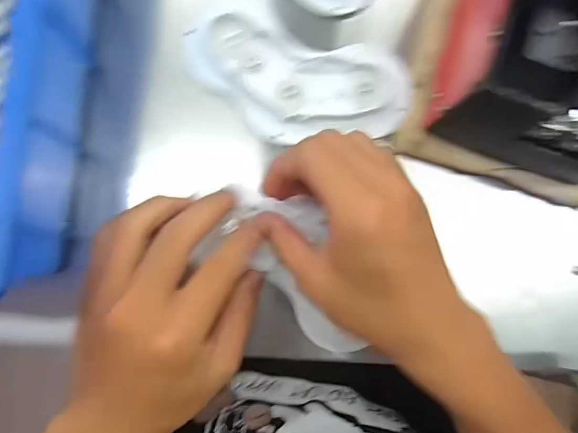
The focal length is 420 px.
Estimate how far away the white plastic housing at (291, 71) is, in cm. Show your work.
Edge pixels: (186, 33), (399, 127)
Real size: about 15.2 cm
Apparent size = sqrt((399 - 186)^2 + (127 - 33)^2) = 233 px
Depth = focal length * real size / apparent size = 420 * 15.2 / 233 = 27.4 cm
